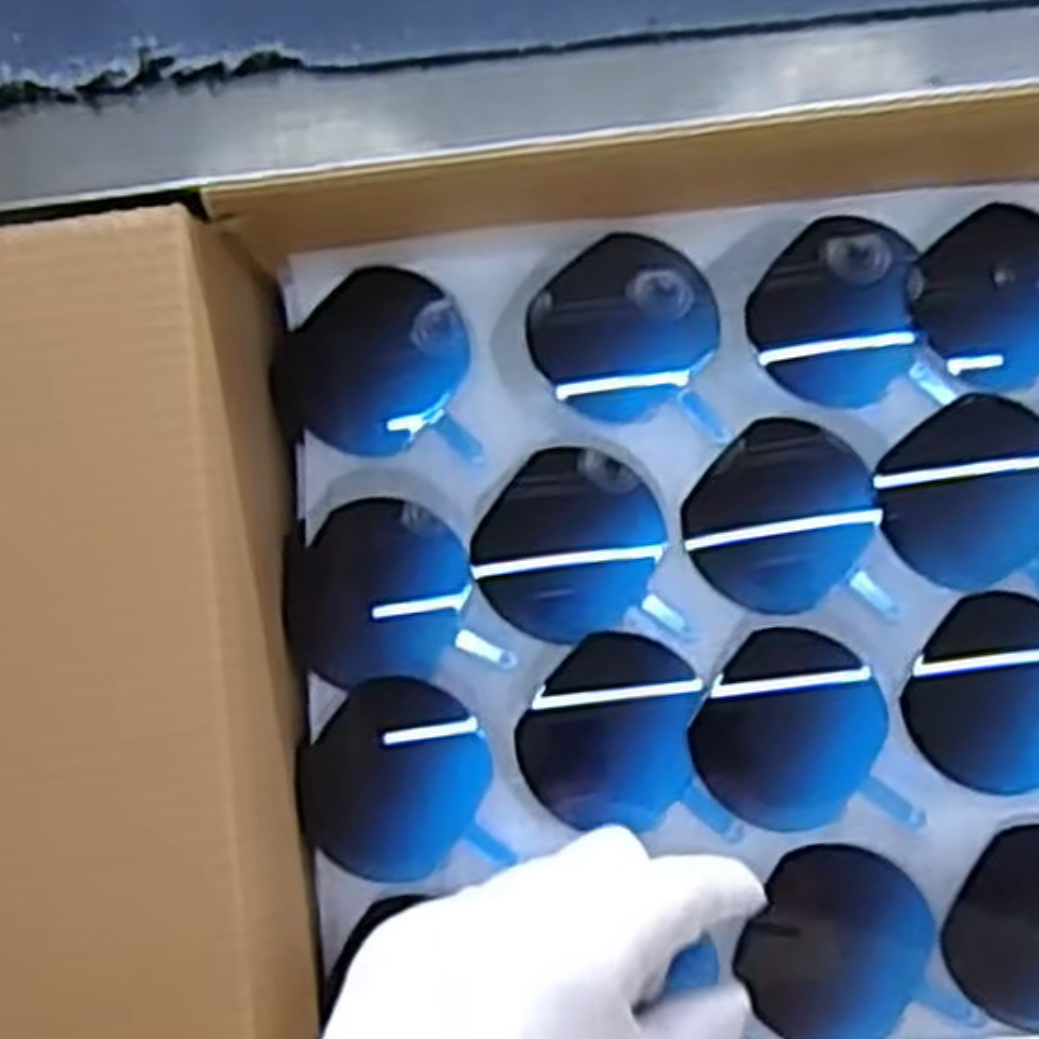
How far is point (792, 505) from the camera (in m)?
0.442
